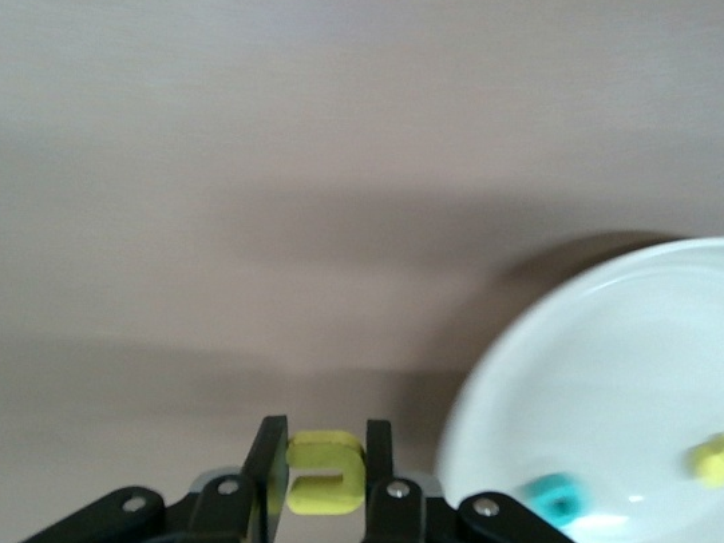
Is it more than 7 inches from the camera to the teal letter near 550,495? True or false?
True
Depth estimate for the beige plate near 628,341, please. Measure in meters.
About 0.221 meters
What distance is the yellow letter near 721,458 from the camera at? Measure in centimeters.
About 23.7 centimeters
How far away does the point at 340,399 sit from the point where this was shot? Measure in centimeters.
About 22.7 centimeters
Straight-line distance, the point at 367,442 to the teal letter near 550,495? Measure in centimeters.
About 13.6 centimeters
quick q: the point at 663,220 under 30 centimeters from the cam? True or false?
True
